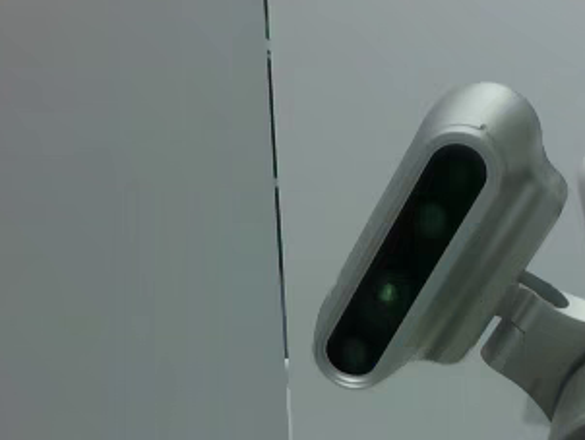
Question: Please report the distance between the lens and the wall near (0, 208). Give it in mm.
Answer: I'd say 627mm.

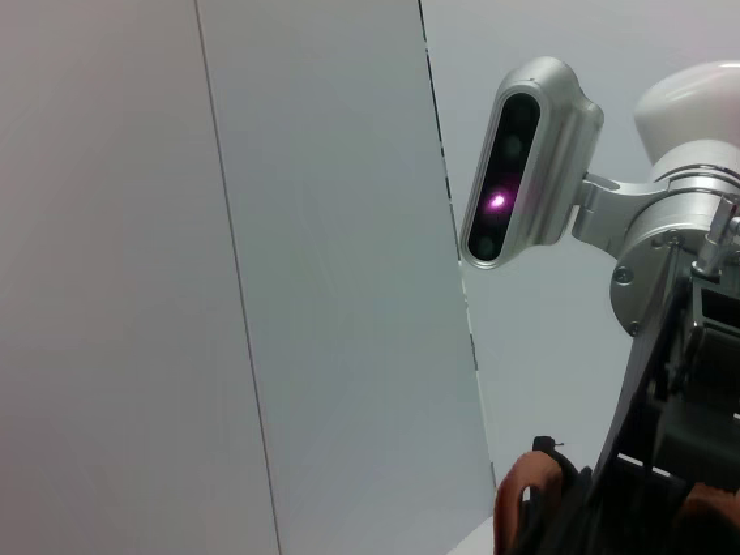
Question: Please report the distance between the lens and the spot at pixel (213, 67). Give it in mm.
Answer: I'd say 627mm.

